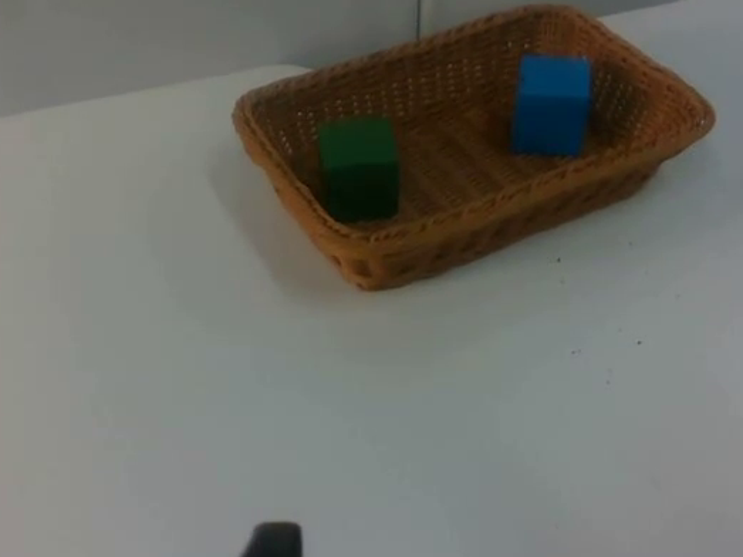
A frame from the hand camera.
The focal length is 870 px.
Tell me how long the green cube at (358,154) is, end to end.
A. 10.5 cm
B. 7.0 cm
B. 7.0 cm
Would a 2.2 cm slot accommodate the green cube at (358,154) widthwise?
A. No
B. Yes
A. No
More than 8 cm wide: is that true of the blue cube at (554,84)?
A. Yes
B. No
B. No
